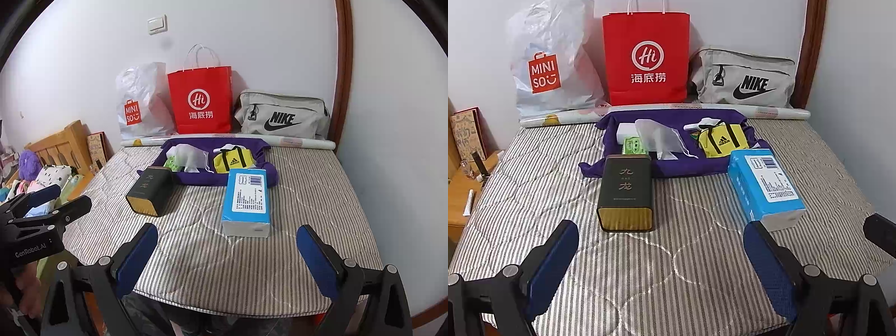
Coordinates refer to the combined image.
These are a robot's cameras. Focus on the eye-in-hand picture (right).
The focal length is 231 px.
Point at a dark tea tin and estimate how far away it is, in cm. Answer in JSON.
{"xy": [626, 192], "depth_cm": 32.8}
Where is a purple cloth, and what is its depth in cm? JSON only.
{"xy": [687, 163], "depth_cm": 42.8}
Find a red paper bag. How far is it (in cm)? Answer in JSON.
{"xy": [646, 58], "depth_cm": 57.2}
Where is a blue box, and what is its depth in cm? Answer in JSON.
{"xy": [766, 187], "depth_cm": 34.5}
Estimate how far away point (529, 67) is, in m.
0.492
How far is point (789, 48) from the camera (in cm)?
69.7
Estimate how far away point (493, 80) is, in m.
0.620
